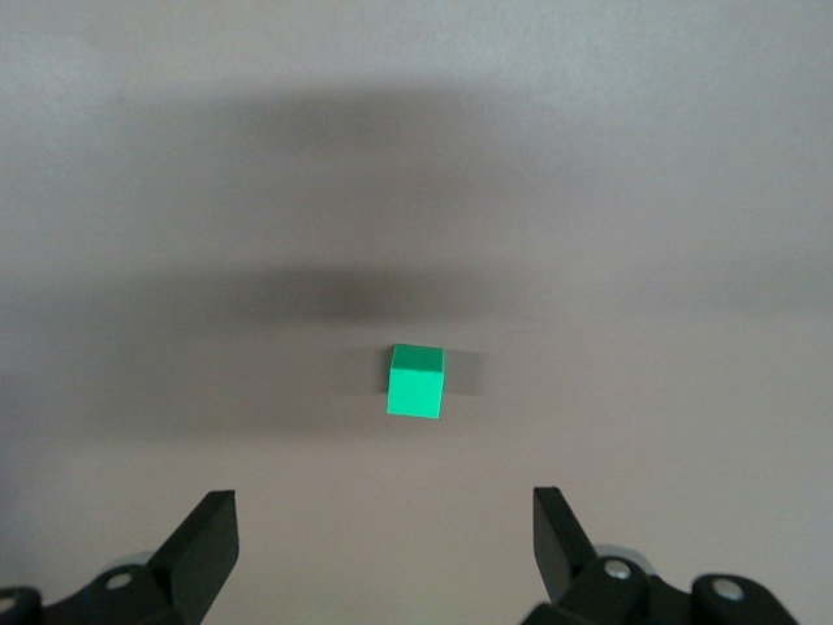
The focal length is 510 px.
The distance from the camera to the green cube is 33.2 centimetres.
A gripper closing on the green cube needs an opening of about 3.5 centimetres.
